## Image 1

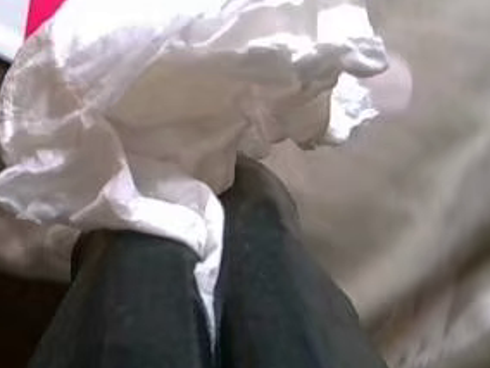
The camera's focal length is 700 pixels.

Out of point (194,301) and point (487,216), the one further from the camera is point (487,216).
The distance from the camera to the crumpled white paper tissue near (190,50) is 73 mm.
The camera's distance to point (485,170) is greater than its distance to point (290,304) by 170 mm.
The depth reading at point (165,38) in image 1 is 71 mm.
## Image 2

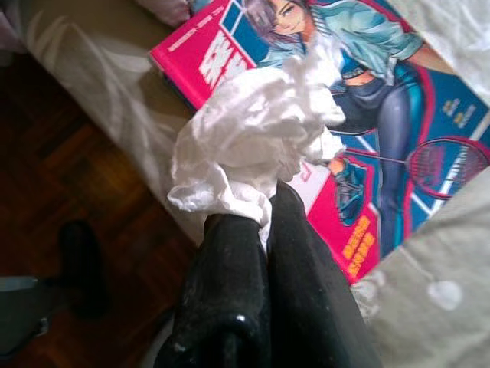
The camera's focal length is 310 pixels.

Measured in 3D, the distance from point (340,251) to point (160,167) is 144 mm.
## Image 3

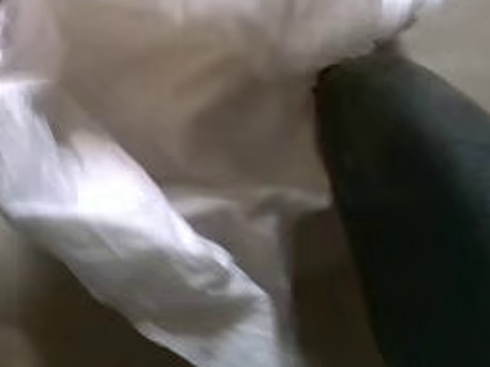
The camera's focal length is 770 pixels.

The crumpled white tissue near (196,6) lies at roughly 89 mm from the camera.
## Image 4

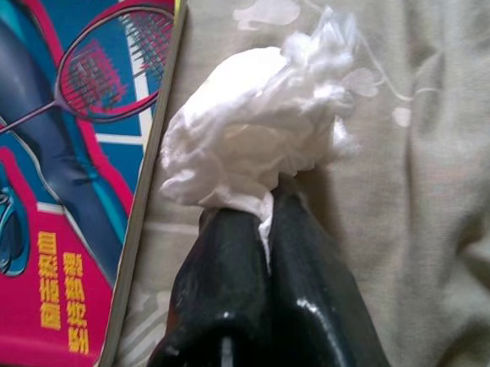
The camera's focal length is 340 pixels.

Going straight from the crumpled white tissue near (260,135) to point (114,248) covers 62 mm.
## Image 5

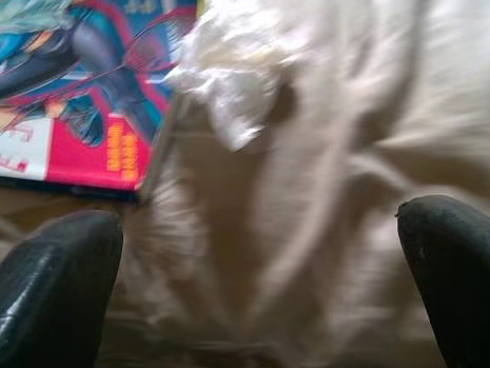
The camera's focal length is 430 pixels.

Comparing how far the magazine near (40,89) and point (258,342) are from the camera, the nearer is point (258,342).
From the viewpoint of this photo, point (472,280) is 70 mm away.
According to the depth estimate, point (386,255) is 202 mm from the camera.
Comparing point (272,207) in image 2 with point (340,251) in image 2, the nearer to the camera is point (272,207) in image 2.
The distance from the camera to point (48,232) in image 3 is 85 mm.
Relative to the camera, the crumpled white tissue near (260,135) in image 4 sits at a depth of 80 mm.
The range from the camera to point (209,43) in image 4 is 129 mm.
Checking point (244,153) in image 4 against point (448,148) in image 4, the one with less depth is point (244,153) in image 4.
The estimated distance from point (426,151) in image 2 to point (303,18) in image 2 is 123 mm.
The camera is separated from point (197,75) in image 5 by 243 mm.
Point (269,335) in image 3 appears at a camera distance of 92 mm.
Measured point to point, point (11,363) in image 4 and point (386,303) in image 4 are 115 mm apart.
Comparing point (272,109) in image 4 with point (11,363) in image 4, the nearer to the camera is point (272,109) in image 4.
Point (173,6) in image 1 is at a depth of 72 mm.
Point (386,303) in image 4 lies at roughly 104 mm from the camera.
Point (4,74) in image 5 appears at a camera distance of 264 mm.
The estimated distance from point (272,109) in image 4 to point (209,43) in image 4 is 67 mm.
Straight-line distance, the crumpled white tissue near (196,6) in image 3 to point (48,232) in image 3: 31 mm.
